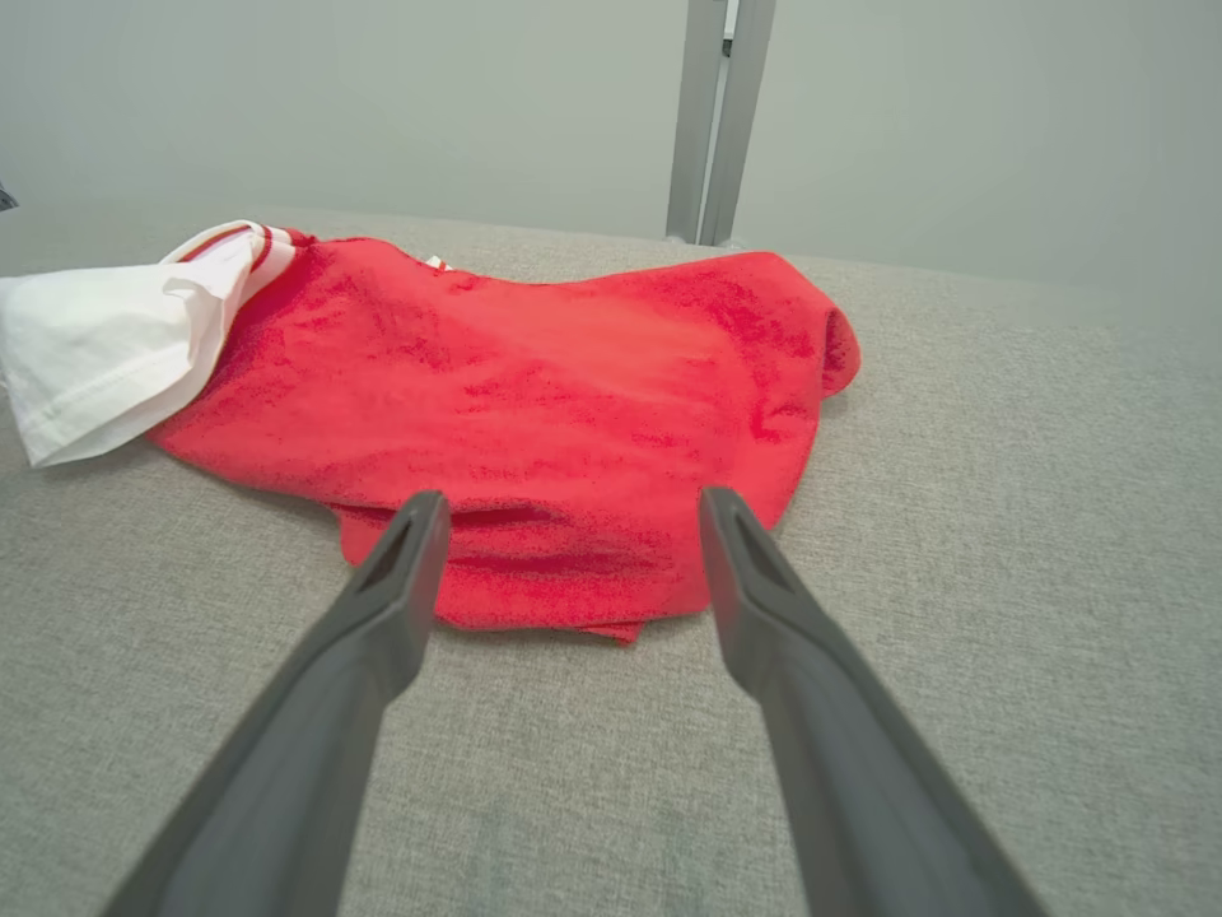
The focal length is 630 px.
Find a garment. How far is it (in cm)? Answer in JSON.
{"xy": [553, 399], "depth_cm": 22.7}
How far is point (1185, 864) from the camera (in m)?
0.162
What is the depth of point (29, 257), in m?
0.425
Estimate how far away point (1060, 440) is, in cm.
27.5
